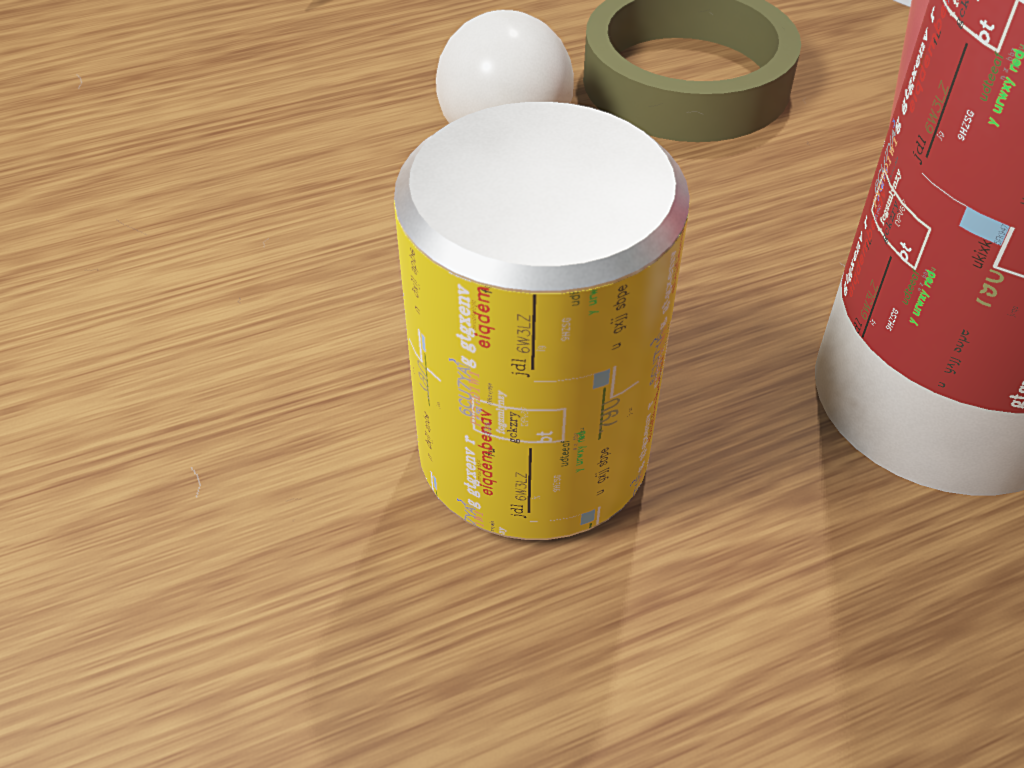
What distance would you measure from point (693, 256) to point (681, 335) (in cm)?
4.4

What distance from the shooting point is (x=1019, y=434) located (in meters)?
0.313

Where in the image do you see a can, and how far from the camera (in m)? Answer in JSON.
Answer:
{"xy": [538, 311], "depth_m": 0.247}

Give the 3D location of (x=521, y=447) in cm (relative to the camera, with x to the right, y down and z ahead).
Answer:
(0.3, 1.7, 28.6)

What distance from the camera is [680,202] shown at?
26.1 centimetres

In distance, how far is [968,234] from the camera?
0.273 metres

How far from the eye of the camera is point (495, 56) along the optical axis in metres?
0.411

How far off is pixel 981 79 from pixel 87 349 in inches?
11.63

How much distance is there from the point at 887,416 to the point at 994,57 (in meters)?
0.120

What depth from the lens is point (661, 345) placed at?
11.19 inches

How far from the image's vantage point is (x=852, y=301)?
12.88 inches

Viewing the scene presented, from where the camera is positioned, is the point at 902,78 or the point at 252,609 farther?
the point at 902,78

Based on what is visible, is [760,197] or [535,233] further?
[760,197]

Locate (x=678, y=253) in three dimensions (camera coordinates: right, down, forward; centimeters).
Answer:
(4.1, -3.2, 26.3)

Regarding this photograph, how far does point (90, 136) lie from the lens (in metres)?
0.461

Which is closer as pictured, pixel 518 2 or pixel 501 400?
pixel 501 400

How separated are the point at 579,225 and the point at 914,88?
0.330ft

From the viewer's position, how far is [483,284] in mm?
245
